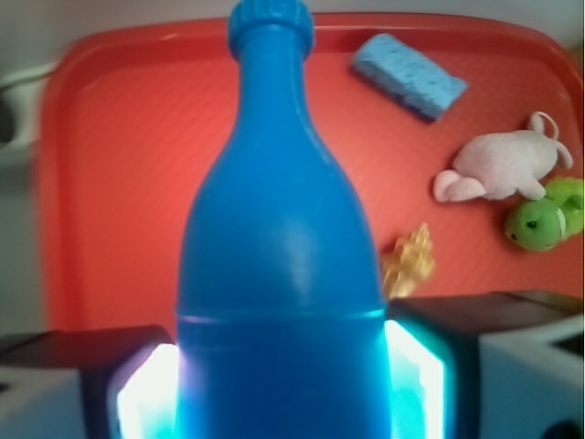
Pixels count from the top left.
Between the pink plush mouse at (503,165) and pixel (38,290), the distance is 0.279 m.
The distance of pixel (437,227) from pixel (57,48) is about 0.258 m.
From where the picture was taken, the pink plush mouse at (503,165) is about 0.159 m away.
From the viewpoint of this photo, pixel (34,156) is 0.167 m away.
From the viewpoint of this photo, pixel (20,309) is 0.171 m away.
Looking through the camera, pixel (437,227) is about 0.188 m away.
